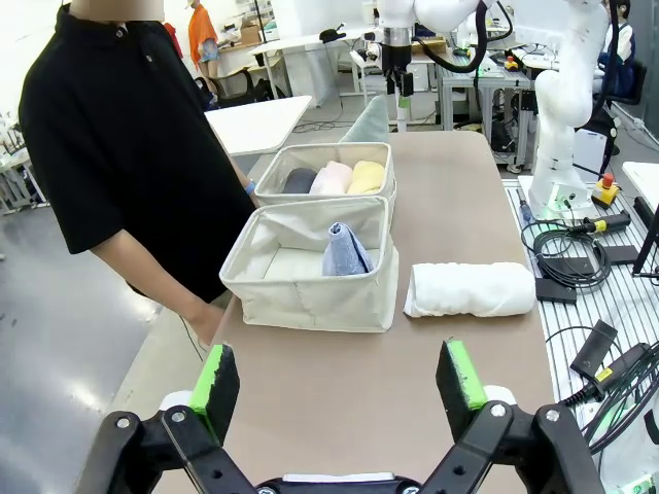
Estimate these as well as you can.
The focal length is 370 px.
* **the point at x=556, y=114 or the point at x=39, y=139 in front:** The point at x=39, y=139.
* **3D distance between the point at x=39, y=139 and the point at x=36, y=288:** 2.9 m.
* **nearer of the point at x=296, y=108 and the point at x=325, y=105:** The point at x=296, y=108.
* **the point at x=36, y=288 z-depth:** 2.4 m.
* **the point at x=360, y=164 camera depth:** 0.9 m.
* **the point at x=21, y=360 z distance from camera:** 1.9 m.
